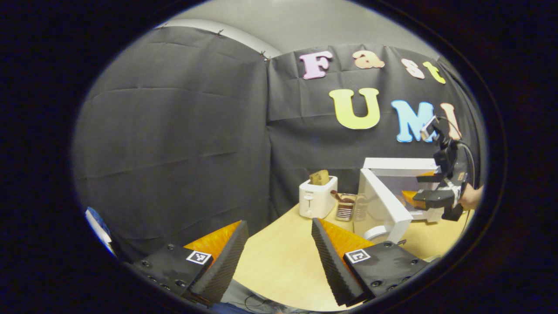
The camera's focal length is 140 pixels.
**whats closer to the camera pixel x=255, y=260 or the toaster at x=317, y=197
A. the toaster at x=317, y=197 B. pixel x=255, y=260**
B

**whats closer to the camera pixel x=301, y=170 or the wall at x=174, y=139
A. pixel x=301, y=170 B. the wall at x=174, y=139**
B

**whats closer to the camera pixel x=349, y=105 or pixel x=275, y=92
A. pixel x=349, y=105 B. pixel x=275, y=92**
A

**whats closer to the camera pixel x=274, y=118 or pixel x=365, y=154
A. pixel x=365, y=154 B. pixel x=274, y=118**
A

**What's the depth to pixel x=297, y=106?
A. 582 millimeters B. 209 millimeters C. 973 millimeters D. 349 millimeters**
C

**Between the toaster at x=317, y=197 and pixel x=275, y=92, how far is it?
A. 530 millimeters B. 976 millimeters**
B

